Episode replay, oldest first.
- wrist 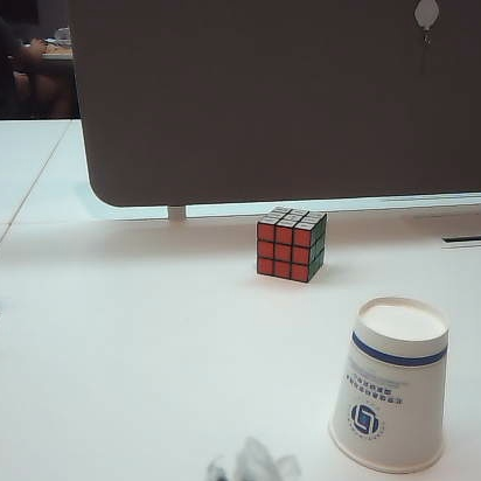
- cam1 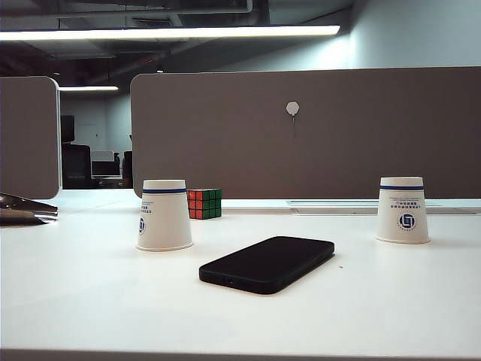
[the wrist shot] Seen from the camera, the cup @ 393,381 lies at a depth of 29.1 centimeters.
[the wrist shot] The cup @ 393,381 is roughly 5.9 centimeters across.
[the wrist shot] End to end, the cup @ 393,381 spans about 10.2 centimeters.
